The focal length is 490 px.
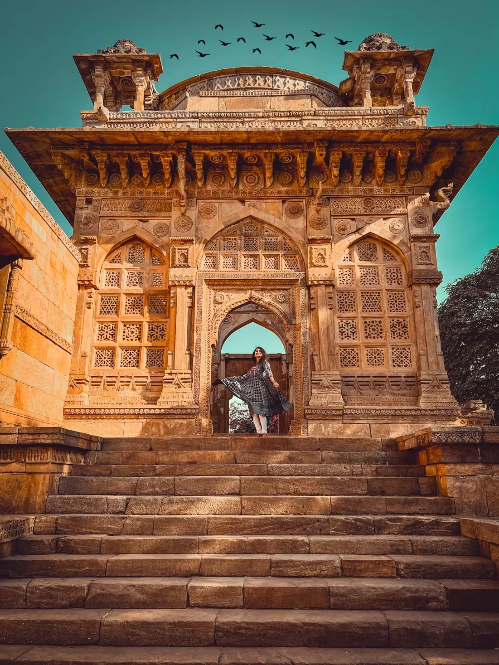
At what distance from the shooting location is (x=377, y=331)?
10406mm

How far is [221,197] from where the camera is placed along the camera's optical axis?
11.1 metres

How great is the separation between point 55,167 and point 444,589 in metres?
11.4

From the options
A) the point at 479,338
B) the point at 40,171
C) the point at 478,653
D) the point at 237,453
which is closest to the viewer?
the point at 478,653

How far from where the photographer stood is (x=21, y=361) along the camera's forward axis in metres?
7.41

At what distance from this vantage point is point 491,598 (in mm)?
3881

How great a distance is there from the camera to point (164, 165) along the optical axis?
419 inches

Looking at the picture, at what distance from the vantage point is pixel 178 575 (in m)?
4.28

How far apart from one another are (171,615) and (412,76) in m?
12.3

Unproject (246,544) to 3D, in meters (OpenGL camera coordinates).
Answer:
(-0.03, -1.99, -4.57)

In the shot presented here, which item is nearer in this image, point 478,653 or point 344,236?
point 478,653

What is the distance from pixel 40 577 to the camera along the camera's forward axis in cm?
424

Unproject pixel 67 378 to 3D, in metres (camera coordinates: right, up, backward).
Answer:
(-3.62, -0.91, -9.70)

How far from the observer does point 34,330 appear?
7.96 meters

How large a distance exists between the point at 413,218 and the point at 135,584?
9373mm

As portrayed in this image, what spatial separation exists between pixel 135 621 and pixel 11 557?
1.56 meters

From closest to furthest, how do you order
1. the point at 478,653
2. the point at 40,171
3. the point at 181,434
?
1. the point at 478,653
2. the point at 181,434
3. the point at 40,171

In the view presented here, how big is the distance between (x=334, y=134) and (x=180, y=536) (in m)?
8.59

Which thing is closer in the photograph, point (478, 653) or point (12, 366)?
point (478, 653)

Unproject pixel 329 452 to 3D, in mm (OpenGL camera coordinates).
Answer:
(1081, -1618, -6566)

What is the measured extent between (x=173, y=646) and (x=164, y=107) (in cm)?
1307

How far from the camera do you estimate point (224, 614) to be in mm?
3744

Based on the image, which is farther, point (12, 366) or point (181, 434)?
point (181, 434)
